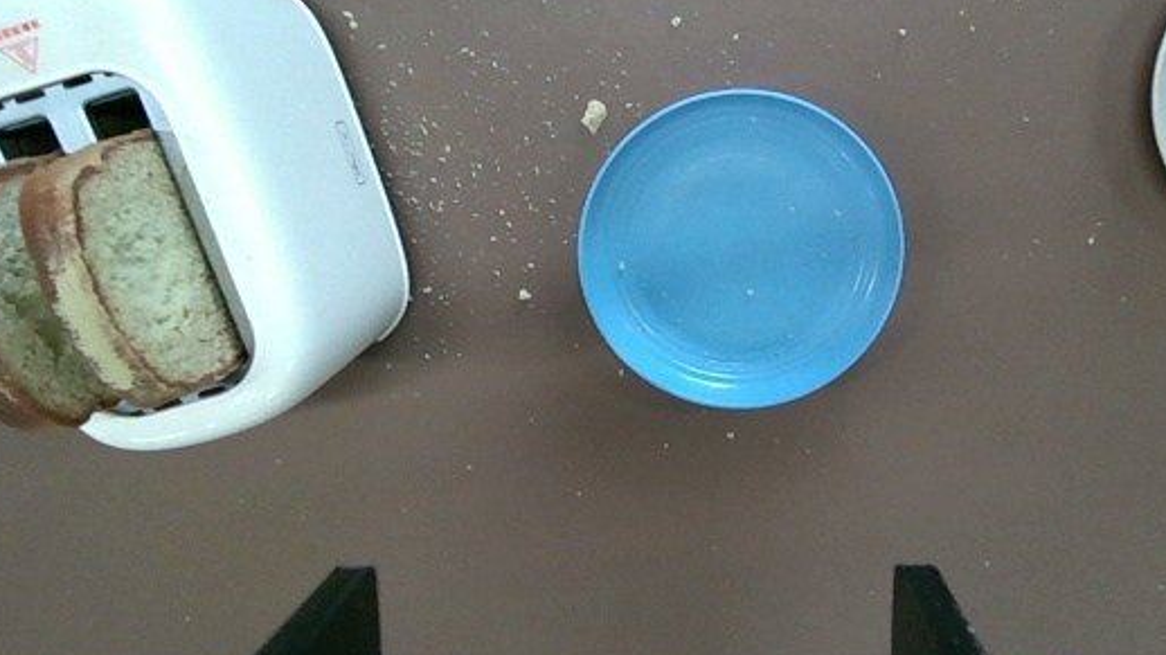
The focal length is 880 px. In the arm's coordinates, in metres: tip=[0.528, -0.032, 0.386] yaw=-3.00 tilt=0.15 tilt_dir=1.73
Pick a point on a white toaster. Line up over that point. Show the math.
White toaster: pixel (88, 48)
Where the gripper would land: (675, 210)
Error right in the image ≈ -0.242 m
Error up in the image ≈ 0.104 m
Image right, in the arm's axes = (cos(yaw), sin(yaw)) = (cos(-3.00), sin(-3.00)) = (-0.990, -0.141)
Image up, in the arm's axes = (-sin(yaw), cos(yaw)) = (0.141, -0.990)
Move = error right · image right + error up · image up = -0.242 · (-0.990, -0.141) + 0.104 · (0.141, -0.990) = (0.254, -0.069) m
Target = tip + move = (0.528, -0.032) + (0.254, -0.069) = (0.782, -0.101) m
Distance to move = √(0.254² + (-0.069)²) = 0.263 m
Already lined up (within 0.02 m)? 0.263 ≥ 0.02, so no
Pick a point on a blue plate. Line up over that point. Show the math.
Blue plate: pixel (743, 244)
Where the gripper would land: (675, 210)
Error right in the image ≈ 0.042 m
Error up in the image ≈ -0.022 m
Image right, in the arm's axes = (cos(yaw), sin(yaw)) = (cos(-3.00), sin(-3.00)) = (-0.990, -0.141)
Image up, in the arm's axes = (-sin(yaw), cos(yaw)) = (0.141, -0.990)
Move = error right · image right + error up · image up = 0.042 · (-0.990, -0.141) + (-0.022) · (0.141, -0.990) = (-0.045, 0.016) m
Target = tip + move = (0.528, -0.032) + (-0.045, 0.016) = (0.483, -0.016) m
Distance to move = √((-0.045)² + 0.016²) = 0.048 m
Already lined up (within 0.02 m)? 0.048 ≥ 0.02, so no
